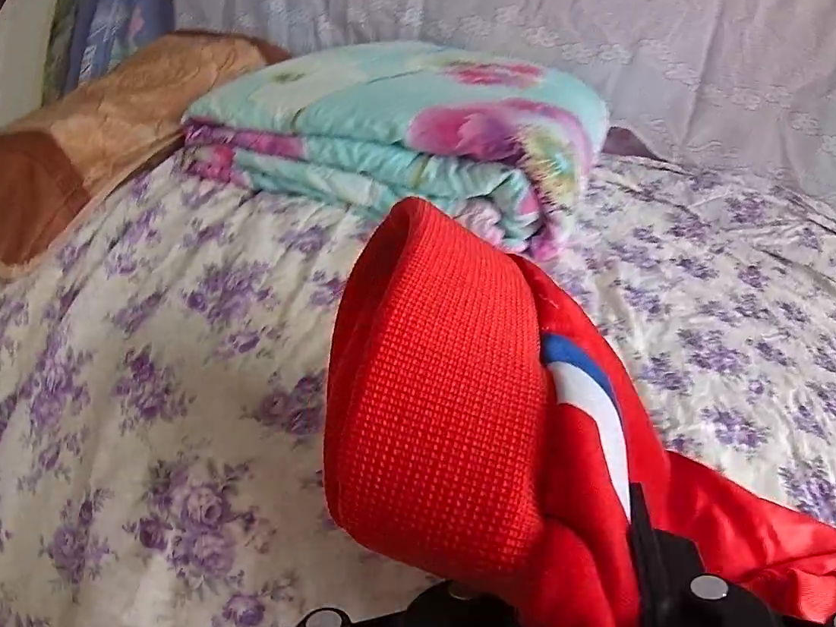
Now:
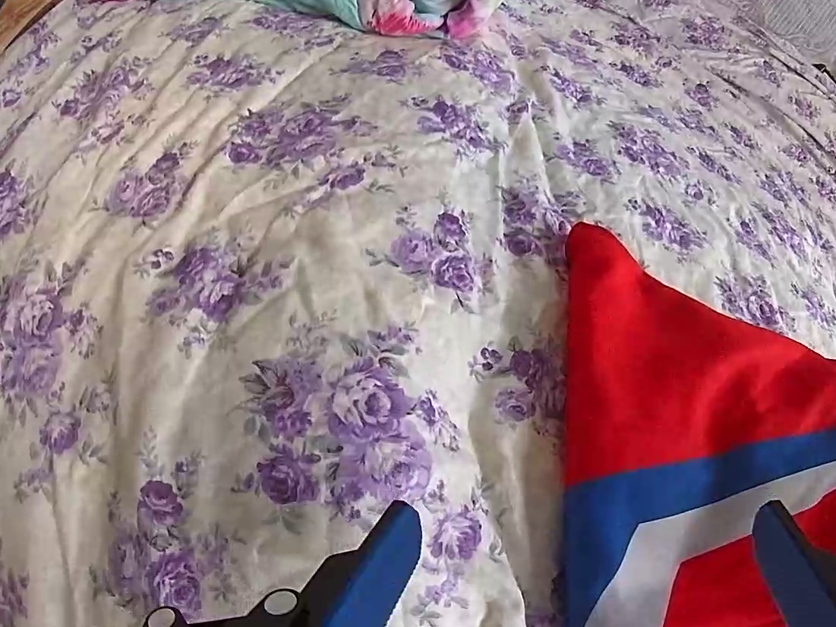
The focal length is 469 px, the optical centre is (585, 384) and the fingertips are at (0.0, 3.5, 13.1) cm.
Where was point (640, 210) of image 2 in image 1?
[713, 418]
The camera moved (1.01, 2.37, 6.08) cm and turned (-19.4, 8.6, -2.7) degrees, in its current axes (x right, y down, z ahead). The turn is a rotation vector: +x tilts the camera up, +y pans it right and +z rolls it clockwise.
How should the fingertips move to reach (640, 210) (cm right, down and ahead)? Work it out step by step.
In image 1: (713, 418)
Lens distortion: too large to triangulate
Estimated depth ≈ 29.7 cm
Right of the camera ≈ 3.7 cm
Down from the camera ≈ -11.7 cm
Offset = (right, down, depth) - fingertips = (3.7, -11.7, 29.7) - (0.0, 3.5, 13.1) = (3.7, -15.2, 16.6) cm
If I closed now, would that point be between the fingertips? no
